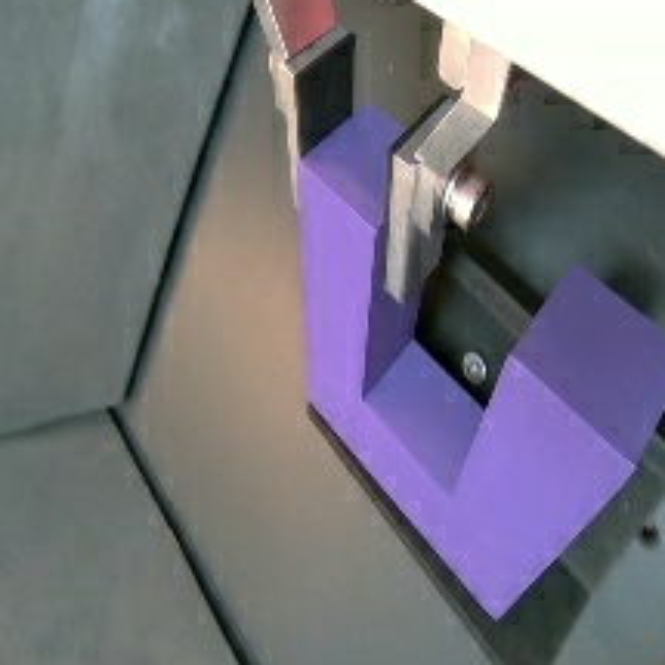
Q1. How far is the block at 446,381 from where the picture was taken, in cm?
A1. 18.2 centimetres

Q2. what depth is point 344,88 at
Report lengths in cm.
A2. 13.9 centimetres

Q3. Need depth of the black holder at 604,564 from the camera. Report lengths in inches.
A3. 7.0 inches

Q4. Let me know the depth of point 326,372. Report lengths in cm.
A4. 19.0 centimetres

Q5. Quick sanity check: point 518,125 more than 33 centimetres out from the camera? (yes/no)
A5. no

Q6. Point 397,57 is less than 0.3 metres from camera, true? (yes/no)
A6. yes

